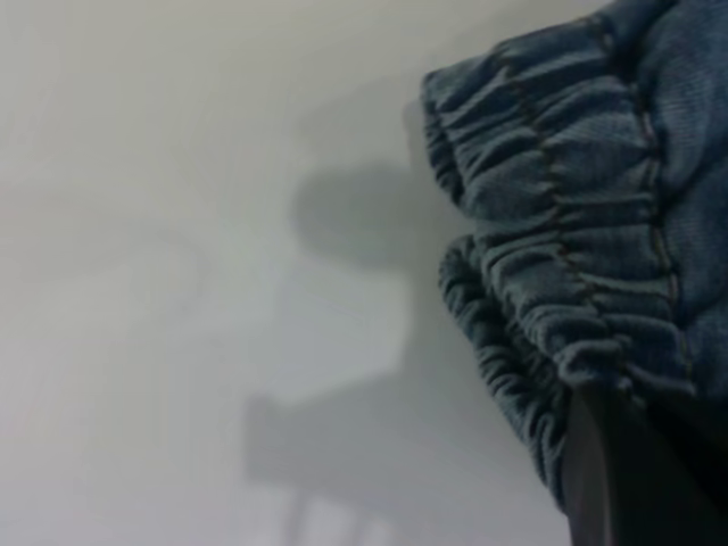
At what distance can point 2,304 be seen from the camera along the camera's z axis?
208mm

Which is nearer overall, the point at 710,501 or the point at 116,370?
the point at 710,501

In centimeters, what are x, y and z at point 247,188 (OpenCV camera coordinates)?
(-3.7, -2.8, 21.0)

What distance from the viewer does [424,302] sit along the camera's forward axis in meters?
0.213

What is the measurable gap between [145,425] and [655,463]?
152 mm

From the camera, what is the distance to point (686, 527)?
0.083 metres

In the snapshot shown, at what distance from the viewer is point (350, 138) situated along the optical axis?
0.211 m

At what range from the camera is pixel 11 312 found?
0.208 metres

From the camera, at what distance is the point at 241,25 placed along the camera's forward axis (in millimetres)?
212

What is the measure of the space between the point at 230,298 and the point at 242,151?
0.045 m

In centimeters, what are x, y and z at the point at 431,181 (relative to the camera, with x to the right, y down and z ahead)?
(1.8, -3.1, 21.2)

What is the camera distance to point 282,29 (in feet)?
0.695

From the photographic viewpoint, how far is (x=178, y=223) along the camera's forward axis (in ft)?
0.687

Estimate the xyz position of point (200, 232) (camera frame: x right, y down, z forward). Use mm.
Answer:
(-51, -15, 210)

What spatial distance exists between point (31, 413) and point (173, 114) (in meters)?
0.098

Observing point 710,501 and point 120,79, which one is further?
point 120,79

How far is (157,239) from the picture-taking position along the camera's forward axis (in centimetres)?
21.1

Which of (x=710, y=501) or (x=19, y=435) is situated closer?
(x=710, y=501)

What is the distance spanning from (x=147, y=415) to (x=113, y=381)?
0.014m

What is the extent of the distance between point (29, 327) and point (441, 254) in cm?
12.4

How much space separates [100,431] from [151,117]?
0.094 metres
